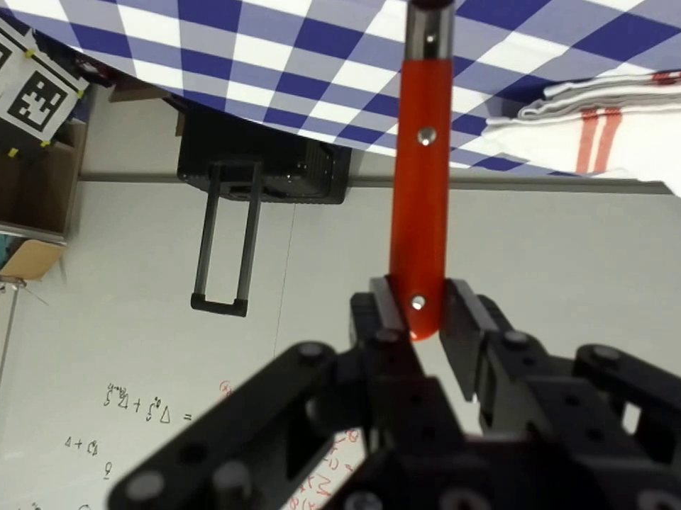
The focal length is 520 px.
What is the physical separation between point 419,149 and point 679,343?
1.187 m

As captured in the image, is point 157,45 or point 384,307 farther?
point 157,45

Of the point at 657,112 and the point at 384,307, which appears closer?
the point at 384,307

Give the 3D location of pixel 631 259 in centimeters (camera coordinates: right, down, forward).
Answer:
(63.4, 1.0, 116.2)

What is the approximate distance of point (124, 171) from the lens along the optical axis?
6.066ft

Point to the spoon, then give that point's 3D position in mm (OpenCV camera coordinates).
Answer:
(421, 191), at (24, -19, 160)

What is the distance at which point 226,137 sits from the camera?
1270 millimetres

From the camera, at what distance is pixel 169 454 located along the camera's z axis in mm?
87

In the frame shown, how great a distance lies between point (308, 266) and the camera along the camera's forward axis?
1488 mm

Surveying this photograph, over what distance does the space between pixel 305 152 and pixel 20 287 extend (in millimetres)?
1329

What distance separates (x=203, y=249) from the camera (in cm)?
131.7

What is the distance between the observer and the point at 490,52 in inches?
13.47

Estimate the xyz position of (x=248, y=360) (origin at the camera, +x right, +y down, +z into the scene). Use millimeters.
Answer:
(-275, 314, 1541)

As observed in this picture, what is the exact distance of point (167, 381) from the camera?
1657 mm

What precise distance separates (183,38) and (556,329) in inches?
42.36

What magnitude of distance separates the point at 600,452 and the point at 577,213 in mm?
1241

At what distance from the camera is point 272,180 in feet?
4.107

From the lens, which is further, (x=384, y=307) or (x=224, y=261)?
(x=224, y=261)
